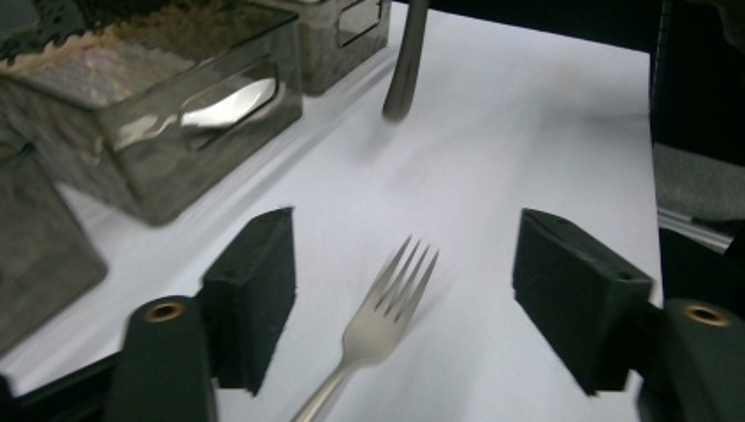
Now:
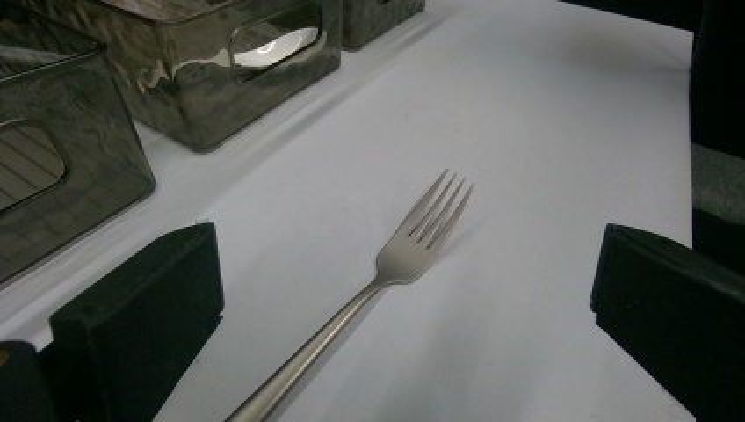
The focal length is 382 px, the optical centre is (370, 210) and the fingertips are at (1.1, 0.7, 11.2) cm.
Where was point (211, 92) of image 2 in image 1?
[162, 164]
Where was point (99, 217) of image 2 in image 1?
[44, 313]
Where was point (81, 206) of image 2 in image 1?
[23, 305]
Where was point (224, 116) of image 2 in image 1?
[179, 185]
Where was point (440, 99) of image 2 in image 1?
[406, 145]
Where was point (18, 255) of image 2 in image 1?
out of view
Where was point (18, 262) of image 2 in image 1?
out of view
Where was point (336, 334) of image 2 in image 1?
out of view
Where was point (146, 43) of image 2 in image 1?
[84, 129]
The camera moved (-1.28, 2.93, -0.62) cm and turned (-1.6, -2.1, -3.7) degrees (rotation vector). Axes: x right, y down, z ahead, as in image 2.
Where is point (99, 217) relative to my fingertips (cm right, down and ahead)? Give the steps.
In image 1: (44, 313)
Lens distortion: small
Without the rotation = (44, 313) rotated by (1.6, 2.1, 3.7) degrees = (64, 279)
Disparity in y = 279 - 217 = 62 px
Pixels from centre = 279 - 210 = 69 px
Depth = (focal length * move down - pixels from centre * move ahead) / disparity = (382 * 2.93 - 69 * (-0.62)) / 62 = (1119.26 - (-42.78)) / 62 = 1162.04 / 62 = 18.7 cm
Right of the camera: about -13.5 cm
Down from the camera: about 0.3 cm
From the fingertips = (right, down, depth) - fingertips = (-13.5, 0.3, 18.7) - (1.1, 0.7, 11.2) = (-14.6, -0.4, 7.5) cm
Between the fingers? no
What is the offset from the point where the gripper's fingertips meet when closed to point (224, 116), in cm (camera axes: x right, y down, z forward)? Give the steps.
In image 1: (179, 185)
Lens distortion: small
Without the rotation = (179, 185) rotated by (1.6, 2.1, 3.7) degrees = (198, 163)
Disparity in y = 163 - 116 = 47 px
Pixels from centre = 163 - 210 = -47 px
Depth = (focal length * move down - pixels from centre * move ahead) / disparity = (382 * 2.93 - (-47) * (-0.62)) / 47 = (1119.26 - 29.14) / 47 = 1090.12 / 47 = 23.2 cm
Right of the camera = (x - centre x) * depth / focal length = (224 - 370) * 23.2 / 382 = -8.9 cm
Down from the camera = (y - centre y) * depth / focal length = (116 - 210) * 23.2 / 382 = -5.7 cm
From the fingertips = (right, down, depth) - fingertips = (-8.9, -5.7, 23.2) - (1.1, 0.7, 11.2) = (-10.0, -6.4, 12.0) cm
Between the fingers? no
